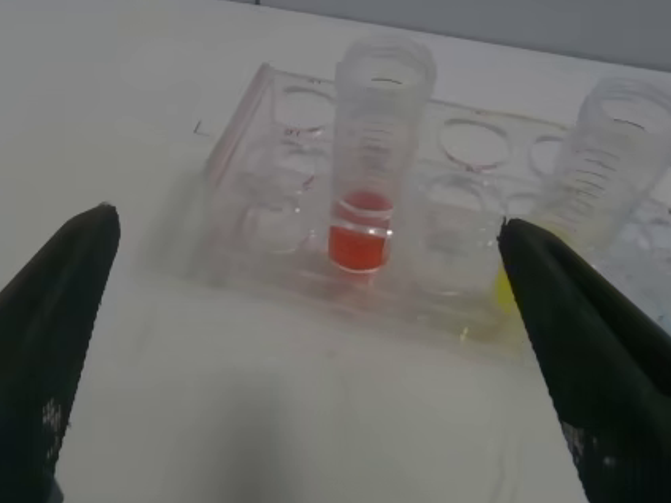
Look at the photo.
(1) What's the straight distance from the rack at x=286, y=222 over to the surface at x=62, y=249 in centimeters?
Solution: Estimated: 19.0 centimeters.
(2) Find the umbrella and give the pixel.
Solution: This photo doesn't show any umbrella.
